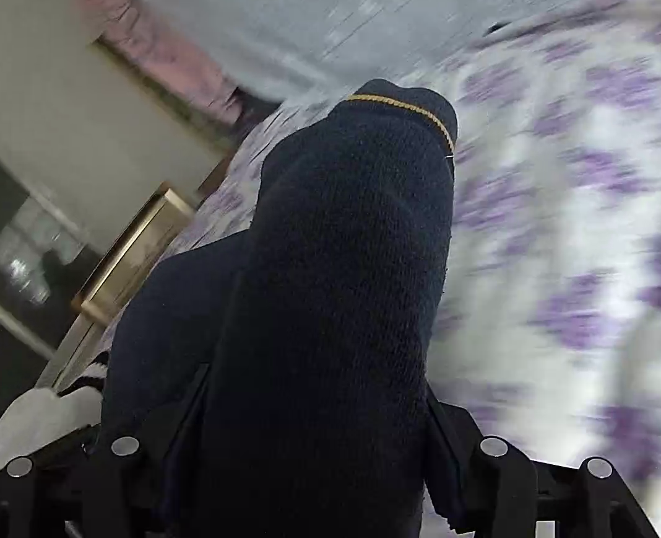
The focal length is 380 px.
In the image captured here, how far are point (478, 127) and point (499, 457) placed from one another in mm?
315

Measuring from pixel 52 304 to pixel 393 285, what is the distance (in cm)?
167.2

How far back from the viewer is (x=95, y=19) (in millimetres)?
1093

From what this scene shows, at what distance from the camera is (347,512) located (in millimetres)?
79

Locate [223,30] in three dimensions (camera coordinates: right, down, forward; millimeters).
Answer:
(-235, -543, 719)

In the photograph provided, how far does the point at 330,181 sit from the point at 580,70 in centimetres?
28.6

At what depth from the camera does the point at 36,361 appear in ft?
4.10

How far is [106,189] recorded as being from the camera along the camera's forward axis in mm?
1342

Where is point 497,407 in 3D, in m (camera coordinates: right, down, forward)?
(0.083, 0.068, 0.167)

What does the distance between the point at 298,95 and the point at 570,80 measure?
2.317ft

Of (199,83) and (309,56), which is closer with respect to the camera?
(309,56)

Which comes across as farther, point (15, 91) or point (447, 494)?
point (15, 91)

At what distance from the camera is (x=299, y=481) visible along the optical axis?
8.1 centimetres

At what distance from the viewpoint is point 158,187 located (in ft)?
4.77

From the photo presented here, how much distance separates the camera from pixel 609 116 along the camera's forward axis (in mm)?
210

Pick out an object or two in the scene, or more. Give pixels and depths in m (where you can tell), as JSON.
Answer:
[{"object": "pink cloth", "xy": [161, 46], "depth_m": 1.140}, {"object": "flowered sheet", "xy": [650, 226]}]

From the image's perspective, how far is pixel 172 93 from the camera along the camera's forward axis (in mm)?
1378

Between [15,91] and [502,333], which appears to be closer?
[502,333]
